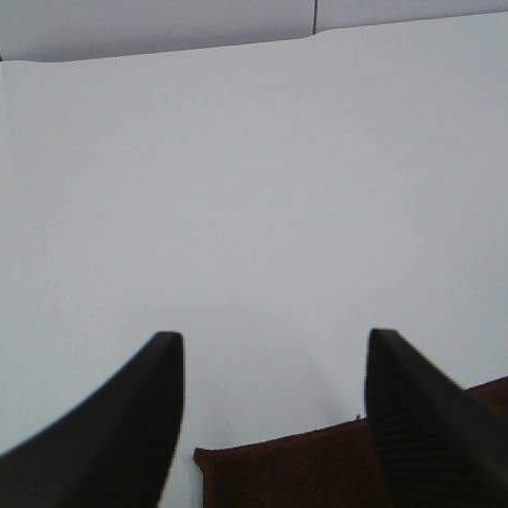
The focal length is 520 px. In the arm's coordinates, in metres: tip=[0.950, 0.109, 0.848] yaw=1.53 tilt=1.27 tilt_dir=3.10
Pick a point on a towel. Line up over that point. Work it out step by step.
Towel: pixel (296, 470)
Where the gripper would land: below the image
Offset right in the image ≈ 0.015 m
Offset up in the image ≈ 0.042 m
Image right, in the arm's axes = (cos(yaw), sin(yaw)) = (cos(1.53), sin(1.53)) = (0.041, 0.999)
Image up, in the arm's axes = (-sin(yaw), cos(yaw)) = (-0.999, 0.041)
Move = offset right * image right + offset up * image up = 0.015 * (0.041, 0.999) + 0.042 * (-0.999, 0.041) = (-0.041, 0.017) m
New position = tip + move = (0.950, 0.109) + (-0.041, 0.017) = (0.909, 0.126) m
Distance to move = sqrt((-0.041)^2 + 0.017^2) = 0.044 m
Lined up before moving (within 0.02 m)? 0.044 >= 0.02, so no
